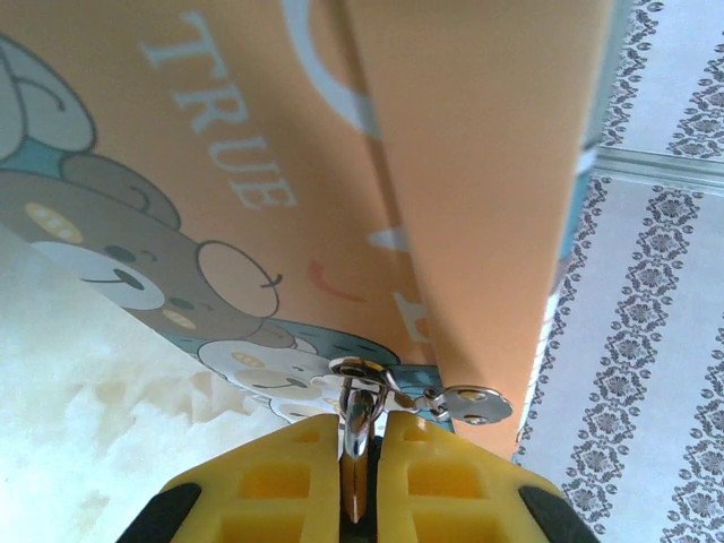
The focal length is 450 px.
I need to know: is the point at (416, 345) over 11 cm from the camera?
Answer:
no
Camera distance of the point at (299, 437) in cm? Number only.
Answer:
7.9
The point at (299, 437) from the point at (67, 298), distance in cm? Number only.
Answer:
7.3
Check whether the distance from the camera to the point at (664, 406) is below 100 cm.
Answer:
yes
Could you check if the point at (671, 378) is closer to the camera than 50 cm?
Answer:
no
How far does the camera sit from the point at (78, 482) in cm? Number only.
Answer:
12.7
